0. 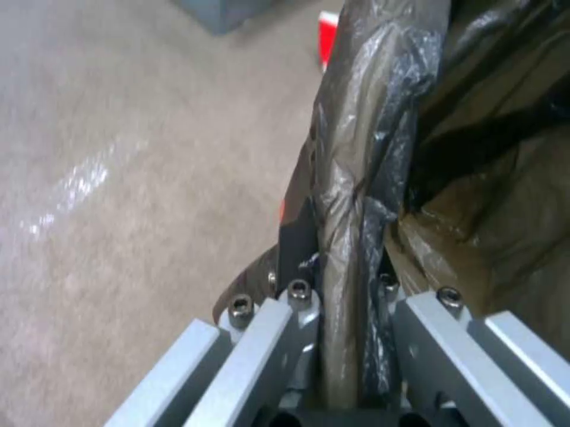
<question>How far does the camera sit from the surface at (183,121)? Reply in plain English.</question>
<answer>The z-distance from the camera to the surface at (183,121) is 567 millimetres.</answer>
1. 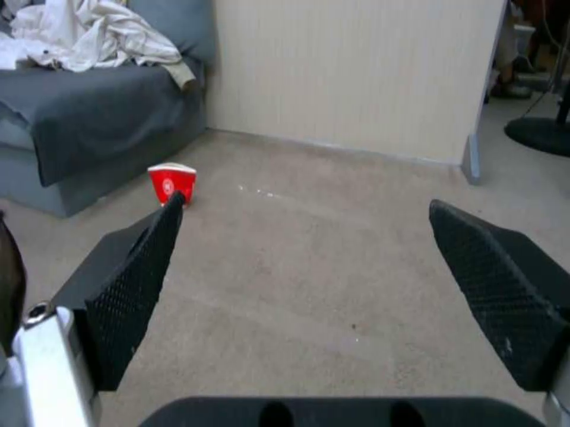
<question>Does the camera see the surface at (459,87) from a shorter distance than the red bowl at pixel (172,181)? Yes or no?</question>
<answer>no</answer>
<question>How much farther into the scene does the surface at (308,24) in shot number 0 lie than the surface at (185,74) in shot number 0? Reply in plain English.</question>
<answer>Subtracting the depth of the surface at (185,74) in shot number 0 from that of the surface at (308,24) in shot number 0 gives 259 millimetres.</answer>
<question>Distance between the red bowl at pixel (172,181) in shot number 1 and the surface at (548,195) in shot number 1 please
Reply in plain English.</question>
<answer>The distance from the red bowl at pixel (172,181) in shot number 1 to the surface at (548,195) in shot number 1 is 1262 millimetres.</answer>
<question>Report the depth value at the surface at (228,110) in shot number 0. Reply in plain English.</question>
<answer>The surface at (228,110) in shot number 0 lies at roughly 618 millimetres from the camera.</answer>
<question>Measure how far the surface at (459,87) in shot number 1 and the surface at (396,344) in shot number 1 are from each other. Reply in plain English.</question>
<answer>The segment joining the surface at (459,87) in shot number 1 and the surface at (396,344) in shot number 1 has a length of 873 millimetres.</answer>
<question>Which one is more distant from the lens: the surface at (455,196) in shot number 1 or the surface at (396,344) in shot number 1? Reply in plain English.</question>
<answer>Of the pair the surface at (455,196) in shot number 1 and the surface at (396,344) in shot number 1, the one farther out is the surface at (455,196) in shot number 1.</answer>
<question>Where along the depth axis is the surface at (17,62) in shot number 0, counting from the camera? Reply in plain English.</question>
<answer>From the lens, the surface at (17,62) in shot number 0 is about 518 millimetres away.</answer>
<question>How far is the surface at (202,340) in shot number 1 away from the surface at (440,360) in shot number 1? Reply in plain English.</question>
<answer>The segment joining the surface at (202,340) in shot number 1 and the surface at (440,360) in shot number 1 has a length of 451 millimetres.</answer>
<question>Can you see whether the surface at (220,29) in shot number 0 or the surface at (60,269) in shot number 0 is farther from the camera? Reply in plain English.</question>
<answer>Looking at the surface at (220,29) in shot number 0 and the surface at (60,269) in shot number 0, the one further back is the surface at (220,29) in shot number 0.</answer>
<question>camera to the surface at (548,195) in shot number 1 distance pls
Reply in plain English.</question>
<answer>The surface at (548,195) in shot number 1 sits 1005 millimetres from the camera.</answer>
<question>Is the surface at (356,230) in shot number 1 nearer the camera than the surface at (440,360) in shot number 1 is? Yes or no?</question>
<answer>no</answer>
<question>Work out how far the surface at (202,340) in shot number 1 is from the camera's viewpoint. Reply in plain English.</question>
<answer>The camera depth at the surface at (202,340) in shot number 1 is 565 millimetres.</answer>
